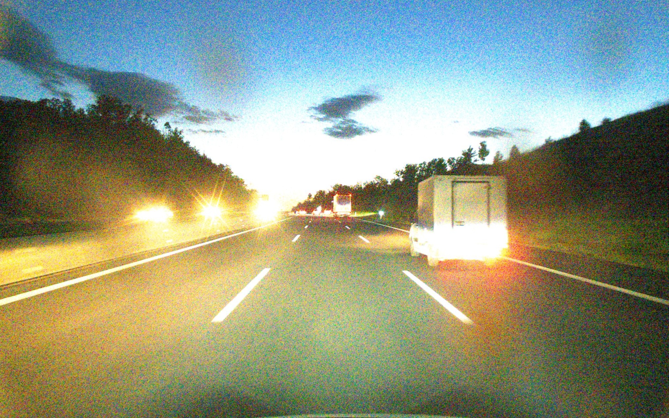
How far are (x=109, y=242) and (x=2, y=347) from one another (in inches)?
436

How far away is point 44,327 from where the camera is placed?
7.06m

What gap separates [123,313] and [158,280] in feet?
12.0

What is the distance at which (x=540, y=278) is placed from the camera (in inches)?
487

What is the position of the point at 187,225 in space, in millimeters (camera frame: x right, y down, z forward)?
(-7120, 879, 26296)

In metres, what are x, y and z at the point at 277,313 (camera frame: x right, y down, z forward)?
(-0.91, 1.51, 8.25)

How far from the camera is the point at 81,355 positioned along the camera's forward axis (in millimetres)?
5797

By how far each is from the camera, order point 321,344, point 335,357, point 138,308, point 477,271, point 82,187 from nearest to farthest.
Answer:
point 335,357 < point 321,344 < point 138,308 < point 477,271 < point 82,187

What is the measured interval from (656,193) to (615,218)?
7.35 feet

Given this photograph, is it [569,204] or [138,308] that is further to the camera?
[569,204]

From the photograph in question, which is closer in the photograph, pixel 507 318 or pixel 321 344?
pixel 321 344

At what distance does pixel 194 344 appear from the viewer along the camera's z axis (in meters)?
6.26

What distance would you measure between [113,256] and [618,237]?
62.5ft

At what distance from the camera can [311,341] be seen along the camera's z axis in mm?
6410

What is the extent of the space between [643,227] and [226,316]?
22348 millimetres

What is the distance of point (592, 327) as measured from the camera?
7.29 m

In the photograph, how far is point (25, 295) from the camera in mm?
9427

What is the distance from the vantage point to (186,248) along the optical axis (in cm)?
2061

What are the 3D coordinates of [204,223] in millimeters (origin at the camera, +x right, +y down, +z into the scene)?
(-7216, 910, 29885)

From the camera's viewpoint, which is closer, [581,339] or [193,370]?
[193,370]

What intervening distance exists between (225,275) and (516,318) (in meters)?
7.07

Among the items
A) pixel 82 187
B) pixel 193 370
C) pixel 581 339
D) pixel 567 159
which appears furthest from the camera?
pixel 82 187

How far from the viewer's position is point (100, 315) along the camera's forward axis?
786cm
